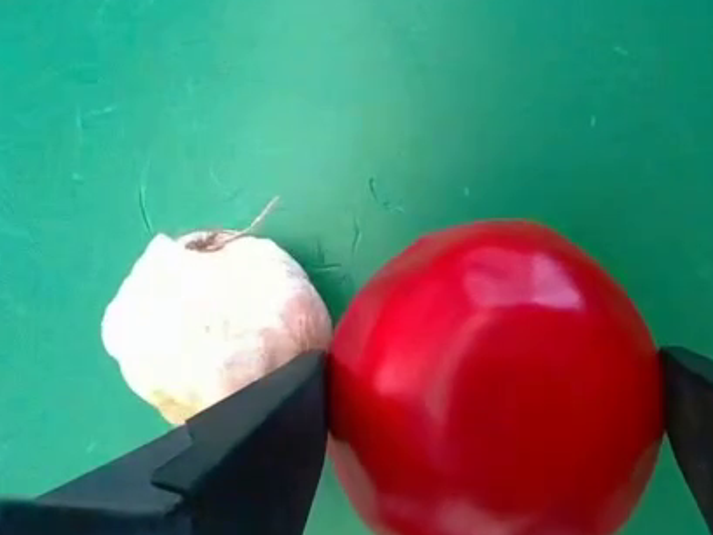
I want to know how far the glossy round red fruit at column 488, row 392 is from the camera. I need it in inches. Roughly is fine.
~3 inches.

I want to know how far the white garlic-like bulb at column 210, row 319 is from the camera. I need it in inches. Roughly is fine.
~4 inches.

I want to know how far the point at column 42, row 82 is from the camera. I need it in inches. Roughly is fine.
~6 inches.

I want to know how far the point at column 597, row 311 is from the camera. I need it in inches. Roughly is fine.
~3 inches.

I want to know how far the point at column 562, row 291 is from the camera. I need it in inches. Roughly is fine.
~4 inches.

